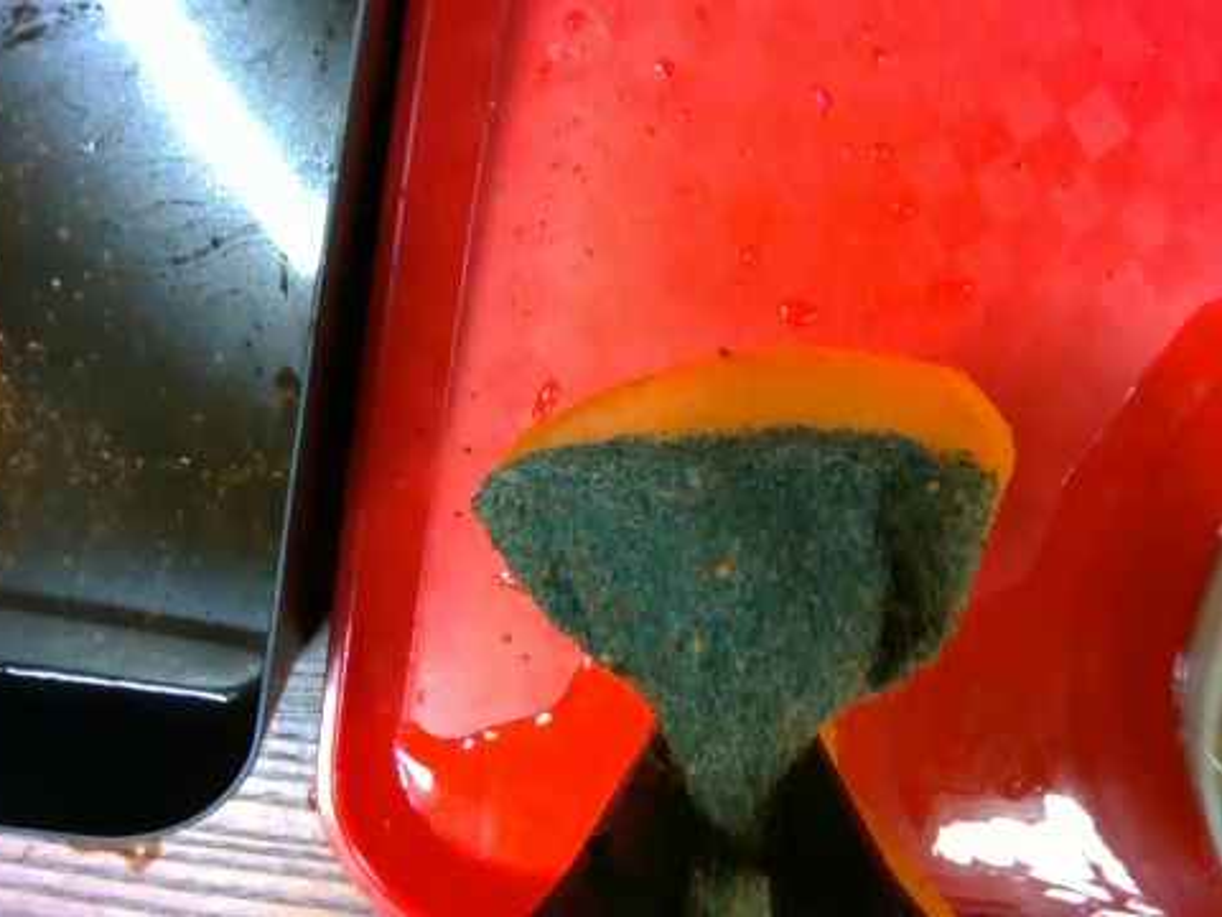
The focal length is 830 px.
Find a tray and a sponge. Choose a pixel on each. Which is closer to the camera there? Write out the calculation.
Tray: pixel (1157, 207), depth: about 18.7 cm
Sponge: pixel (739, 513), depth: about 7.3 cm
Compare the depths: 7.3 < 18.7
Closer to the camera: sponge
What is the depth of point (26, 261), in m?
0.159
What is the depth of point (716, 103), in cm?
17.0
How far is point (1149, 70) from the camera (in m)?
0.180
